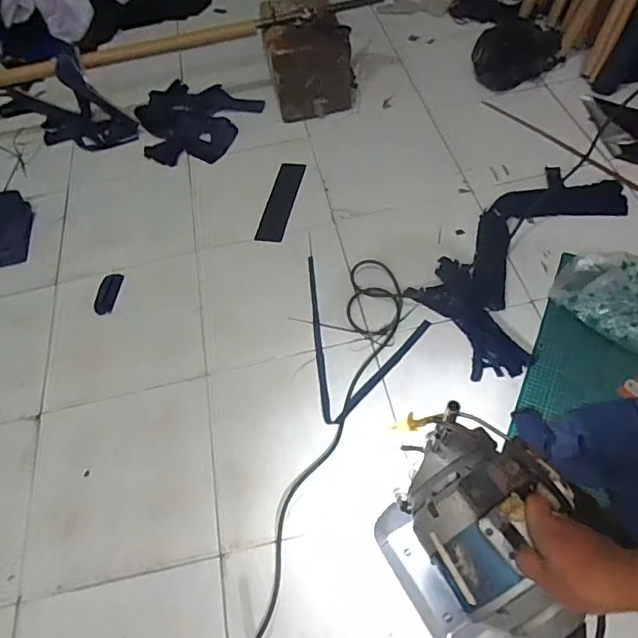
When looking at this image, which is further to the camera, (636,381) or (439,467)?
(636,381)

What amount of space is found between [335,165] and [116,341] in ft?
2.577

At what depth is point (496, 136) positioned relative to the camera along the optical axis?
5.052ft

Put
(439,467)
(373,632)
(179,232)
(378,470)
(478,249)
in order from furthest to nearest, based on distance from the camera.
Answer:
(179,232) → (478,249) → (378,470) → (373,632) → (439,467)

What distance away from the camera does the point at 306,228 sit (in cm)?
138.4

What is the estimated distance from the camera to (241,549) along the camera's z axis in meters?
0.979

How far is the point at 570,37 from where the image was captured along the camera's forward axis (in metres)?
1.709

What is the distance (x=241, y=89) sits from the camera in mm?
1702

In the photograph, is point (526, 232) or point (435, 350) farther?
point (526, 232)

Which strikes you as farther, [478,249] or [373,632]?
[478,249]

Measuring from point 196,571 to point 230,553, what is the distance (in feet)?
0.228

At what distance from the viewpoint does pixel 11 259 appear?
1.462m

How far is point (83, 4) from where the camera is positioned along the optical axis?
203.6 cm

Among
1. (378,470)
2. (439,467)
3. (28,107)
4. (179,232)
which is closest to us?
(439,467)

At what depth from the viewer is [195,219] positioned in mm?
1505

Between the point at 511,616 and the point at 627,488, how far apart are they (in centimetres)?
57.7

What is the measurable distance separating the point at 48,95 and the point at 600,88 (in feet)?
6.002

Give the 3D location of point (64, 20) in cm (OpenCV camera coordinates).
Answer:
(-97.4, -114.1, 195.7)

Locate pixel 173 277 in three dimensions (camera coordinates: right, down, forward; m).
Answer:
(-0.376, -0.106, 1.322)

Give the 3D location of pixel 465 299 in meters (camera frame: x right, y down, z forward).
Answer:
(0.354, -0.046, 1.239)

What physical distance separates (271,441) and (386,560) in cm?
33.0

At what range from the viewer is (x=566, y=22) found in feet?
6.980

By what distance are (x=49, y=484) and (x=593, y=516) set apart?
1085 mm
